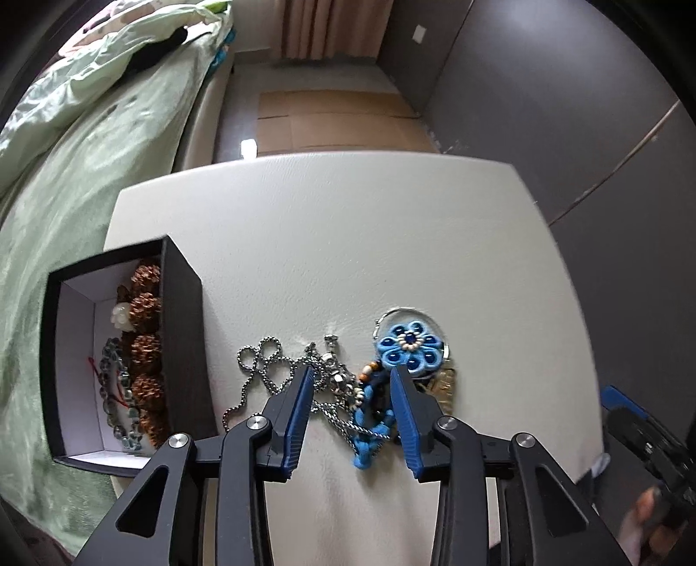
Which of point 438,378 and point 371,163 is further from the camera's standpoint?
point 371,163

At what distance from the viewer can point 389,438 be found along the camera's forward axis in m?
0.14

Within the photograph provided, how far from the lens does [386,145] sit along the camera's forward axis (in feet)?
2.79

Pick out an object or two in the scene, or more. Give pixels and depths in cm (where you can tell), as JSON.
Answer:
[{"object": "white table", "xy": [348, 244], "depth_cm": 18.6}, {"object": "green quilt", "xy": [73, 174]}, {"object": "grey bracelet", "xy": [113, 388]}, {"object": "blue beaded cord", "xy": [369, 417]}, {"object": "black box", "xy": [183, 321], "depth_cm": 11.8}, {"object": "silver ball chain", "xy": [256, 364]}]

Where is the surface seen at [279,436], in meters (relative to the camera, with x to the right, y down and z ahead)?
(-0.022, 0.042, 0.074)

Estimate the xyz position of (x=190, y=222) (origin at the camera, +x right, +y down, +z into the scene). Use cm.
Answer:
(-12.1, -6.1, 17.1)

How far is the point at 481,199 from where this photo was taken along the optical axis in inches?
8.86

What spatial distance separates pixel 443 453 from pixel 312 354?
0.349 feet

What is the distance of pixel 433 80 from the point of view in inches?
30.03

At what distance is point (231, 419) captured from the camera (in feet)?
0.45

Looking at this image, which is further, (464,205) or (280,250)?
(464,205)

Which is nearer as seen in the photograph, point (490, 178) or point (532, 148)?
point (490, 178)

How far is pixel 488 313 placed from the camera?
187mm

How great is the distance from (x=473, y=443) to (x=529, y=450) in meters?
0.02

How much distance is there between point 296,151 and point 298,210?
74.9cm

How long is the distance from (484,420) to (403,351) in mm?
86

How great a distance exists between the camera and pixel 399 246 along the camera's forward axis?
0.19 m

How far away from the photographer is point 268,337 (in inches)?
6.18
